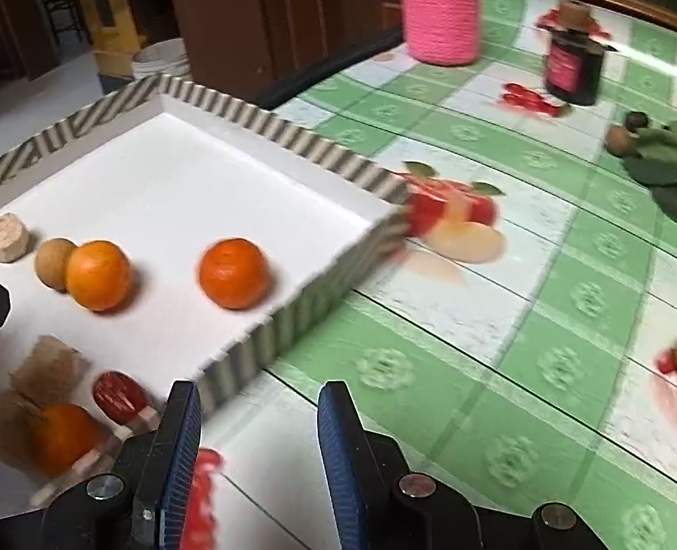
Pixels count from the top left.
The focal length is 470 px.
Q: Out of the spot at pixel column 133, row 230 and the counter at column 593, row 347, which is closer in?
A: The counter at column 593, row 347 is closer.
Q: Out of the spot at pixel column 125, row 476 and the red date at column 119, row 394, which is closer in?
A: The spot at pixel column 125, row 476 is closer.
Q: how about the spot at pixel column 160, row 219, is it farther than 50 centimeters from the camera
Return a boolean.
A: False
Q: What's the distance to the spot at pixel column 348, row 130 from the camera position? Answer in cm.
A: Close to 34.4 centimeters.
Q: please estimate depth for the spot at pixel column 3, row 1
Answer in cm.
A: Its depth is about 233.3 centimeters.
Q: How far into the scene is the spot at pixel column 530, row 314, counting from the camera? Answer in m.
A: Somewhere near 0.219 meters.
